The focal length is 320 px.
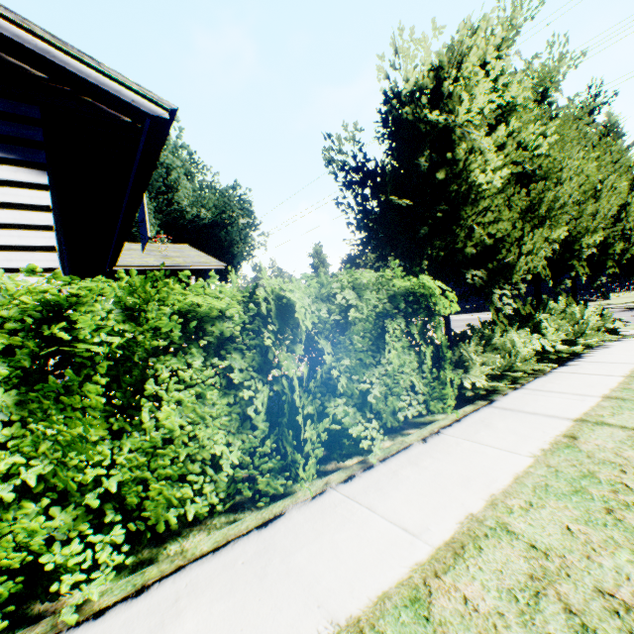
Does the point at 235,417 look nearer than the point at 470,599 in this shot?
No

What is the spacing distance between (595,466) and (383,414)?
6.70 ft

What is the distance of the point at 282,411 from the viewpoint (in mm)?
4383

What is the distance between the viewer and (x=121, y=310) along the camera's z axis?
8.24 feet

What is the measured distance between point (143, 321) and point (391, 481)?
273 cm

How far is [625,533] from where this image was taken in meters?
2.18

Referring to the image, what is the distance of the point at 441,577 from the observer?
6.56 feet

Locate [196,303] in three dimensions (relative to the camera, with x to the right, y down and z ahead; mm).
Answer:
(-1033, -115, 2721)

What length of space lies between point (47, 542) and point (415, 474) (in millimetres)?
3070

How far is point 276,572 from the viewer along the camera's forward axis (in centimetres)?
220

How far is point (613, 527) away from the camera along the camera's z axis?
7.35 feet

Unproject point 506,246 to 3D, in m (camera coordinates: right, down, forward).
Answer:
(3.01, -1.12, 5.03)

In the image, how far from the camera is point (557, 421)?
4113 millimetres

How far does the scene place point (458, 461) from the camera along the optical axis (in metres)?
3.41

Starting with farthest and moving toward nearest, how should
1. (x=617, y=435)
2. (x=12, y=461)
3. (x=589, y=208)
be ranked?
(x=589, y=208) > (x=617, y=435) > (x=12, y=461)

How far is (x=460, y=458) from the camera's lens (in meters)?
3.46

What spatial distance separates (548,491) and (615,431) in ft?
5.72

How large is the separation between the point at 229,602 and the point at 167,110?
4783mm

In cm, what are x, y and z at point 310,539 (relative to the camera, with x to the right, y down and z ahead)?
(-5, 174, 248)

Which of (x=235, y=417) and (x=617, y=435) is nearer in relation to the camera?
(x=235, y=417)

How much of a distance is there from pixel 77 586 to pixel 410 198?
566 cm

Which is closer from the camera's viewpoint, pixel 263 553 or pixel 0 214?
pixel 263 553

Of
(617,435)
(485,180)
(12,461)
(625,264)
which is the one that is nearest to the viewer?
(12,461)
